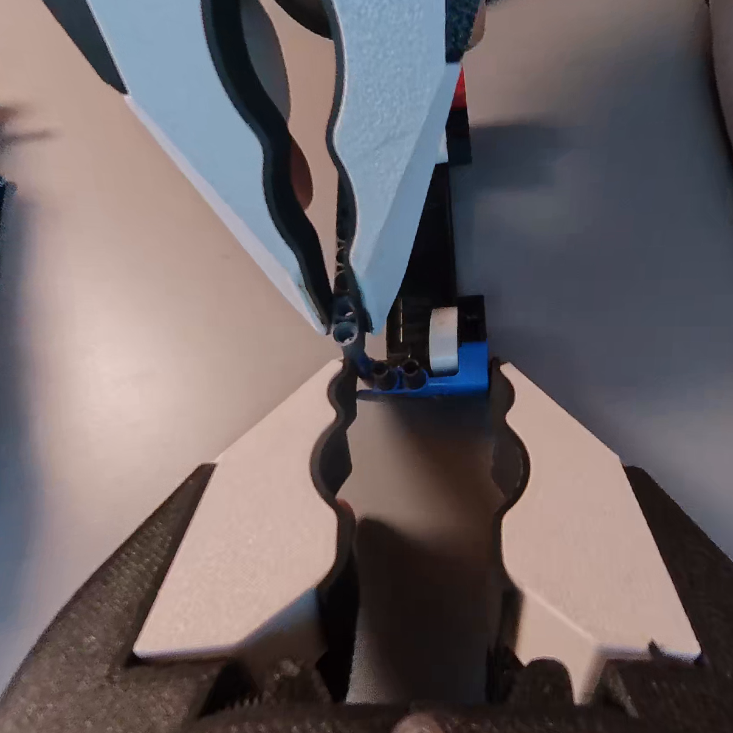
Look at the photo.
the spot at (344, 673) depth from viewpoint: 5.1 in
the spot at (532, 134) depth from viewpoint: 7.5 in
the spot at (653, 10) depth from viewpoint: 7.9 in
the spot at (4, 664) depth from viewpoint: 5.9 in
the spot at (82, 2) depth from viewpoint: 3.8 in
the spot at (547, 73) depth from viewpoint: 7.8 in
